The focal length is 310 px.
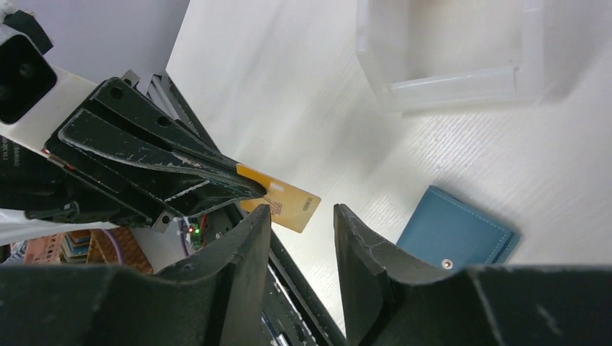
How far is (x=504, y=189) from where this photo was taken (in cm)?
25.0

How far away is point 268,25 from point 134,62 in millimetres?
348

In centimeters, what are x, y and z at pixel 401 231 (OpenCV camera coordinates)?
(9.6, 5.7, 30.7)

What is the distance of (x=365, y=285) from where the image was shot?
0.075 meters

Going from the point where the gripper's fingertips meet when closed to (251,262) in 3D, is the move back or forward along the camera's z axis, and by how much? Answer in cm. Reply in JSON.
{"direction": "back", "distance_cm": 5.2}

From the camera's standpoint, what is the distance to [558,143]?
0.228 m

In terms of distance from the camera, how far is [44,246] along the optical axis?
75.5cm

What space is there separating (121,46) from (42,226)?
1.240 ft

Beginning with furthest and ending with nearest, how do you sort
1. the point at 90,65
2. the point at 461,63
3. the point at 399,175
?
1. the point at 90,65
2. the point at 399,175
3. the point at 461,63

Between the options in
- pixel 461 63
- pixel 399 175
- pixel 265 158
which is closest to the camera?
pixel 461 63

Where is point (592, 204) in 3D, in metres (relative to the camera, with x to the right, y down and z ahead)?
(0.201, 0.021, 0.217)

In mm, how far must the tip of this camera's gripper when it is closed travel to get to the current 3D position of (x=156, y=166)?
102

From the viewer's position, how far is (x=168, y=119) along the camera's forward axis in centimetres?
20.7

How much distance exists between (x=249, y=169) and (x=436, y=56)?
0.208 metres

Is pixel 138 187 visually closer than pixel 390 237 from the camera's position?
Yes

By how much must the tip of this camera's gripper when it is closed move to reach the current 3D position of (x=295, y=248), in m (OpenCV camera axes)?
(-0.010, 0.078, 0.250)

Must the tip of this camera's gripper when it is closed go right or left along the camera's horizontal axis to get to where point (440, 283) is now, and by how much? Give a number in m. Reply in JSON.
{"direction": "right", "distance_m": 0.020}

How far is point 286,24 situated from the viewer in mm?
406

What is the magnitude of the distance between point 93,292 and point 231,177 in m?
0.163

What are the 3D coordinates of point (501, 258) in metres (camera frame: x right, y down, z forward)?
(0.157, 0.067, 0.246)

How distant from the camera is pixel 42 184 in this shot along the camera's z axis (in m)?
0.240

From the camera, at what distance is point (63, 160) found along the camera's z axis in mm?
186

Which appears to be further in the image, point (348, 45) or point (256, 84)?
point (256, 84)

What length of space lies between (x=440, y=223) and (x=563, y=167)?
9.7cm

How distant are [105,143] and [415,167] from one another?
252 mm

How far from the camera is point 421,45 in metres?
0.292

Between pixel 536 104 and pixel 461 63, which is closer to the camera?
pixel 536 104
